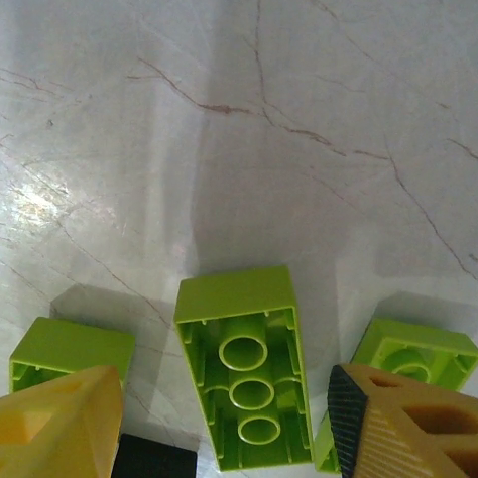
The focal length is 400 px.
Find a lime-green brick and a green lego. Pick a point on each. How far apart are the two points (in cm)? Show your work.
Lime-green brick: at (440, 357), depth ~ 12.5 cm
Green lego: at (236, 319), depth ~ 10.8 cm
Offset across the image ~ 6.7 cm
Depth offset = 12.5 - 10.8 = 1.7 cm
Straight-line distance = sqrt(offset across the image**2 + depth offset**2) = sqrt(6.7**2 + 1.7**2) = 6.9 cm
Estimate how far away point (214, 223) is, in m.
0.113
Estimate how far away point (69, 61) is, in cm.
9.5
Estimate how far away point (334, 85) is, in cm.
9.6
